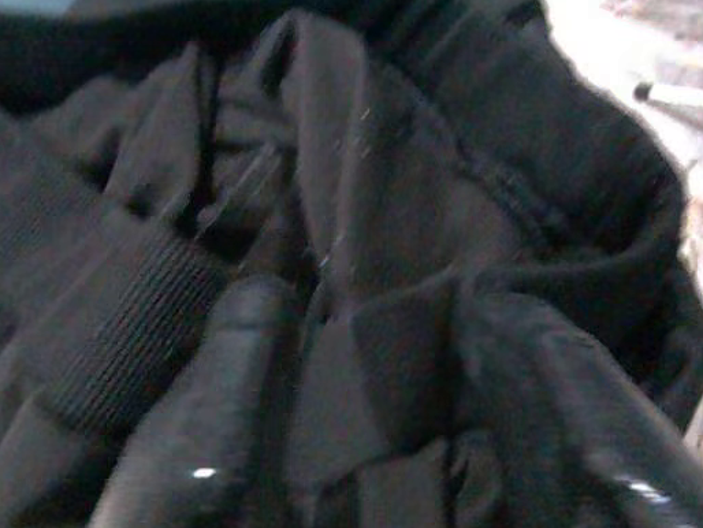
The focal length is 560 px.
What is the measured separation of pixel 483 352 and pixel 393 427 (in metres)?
0.036

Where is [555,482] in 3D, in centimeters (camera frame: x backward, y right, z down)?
(-6.2, 2.3, 2.5)

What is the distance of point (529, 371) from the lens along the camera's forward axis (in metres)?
0.068

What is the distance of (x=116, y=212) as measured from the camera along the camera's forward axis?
0.115m

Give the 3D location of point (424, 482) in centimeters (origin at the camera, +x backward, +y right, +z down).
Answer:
(-10.8, 1.4, 4.3)

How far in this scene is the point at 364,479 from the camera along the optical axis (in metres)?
0.109

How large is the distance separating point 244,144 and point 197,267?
0.145 ft

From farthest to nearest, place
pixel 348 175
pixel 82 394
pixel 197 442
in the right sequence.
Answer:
pixel 348 175 > pixel 82 394 > pixel 197 442

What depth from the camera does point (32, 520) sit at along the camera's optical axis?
0.312ft

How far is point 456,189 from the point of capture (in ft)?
0.480

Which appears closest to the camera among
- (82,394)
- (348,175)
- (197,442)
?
(197,442)

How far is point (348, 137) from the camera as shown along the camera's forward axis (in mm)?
134

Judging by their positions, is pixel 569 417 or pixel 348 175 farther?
pixel 348 175

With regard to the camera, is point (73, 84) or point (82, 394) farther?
point (73, 84)

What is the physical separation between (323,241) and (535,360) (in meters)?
0.068

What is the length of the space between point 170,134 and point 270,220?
32 millimetres

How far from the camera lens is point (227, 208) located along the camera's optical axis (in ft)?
0.423

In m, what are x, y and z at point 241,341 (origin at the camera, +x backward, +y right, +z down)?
(-0.070, -0.014, 0.010)

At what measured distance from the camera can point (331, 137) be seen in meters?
0.133

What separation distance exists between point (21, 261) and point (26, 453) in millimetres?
42

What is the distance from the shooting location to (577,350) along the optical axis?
2.70 inches

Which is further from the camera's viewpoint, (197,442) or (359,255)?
(359,255)

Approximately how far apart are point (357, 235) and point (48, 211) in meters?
0.067
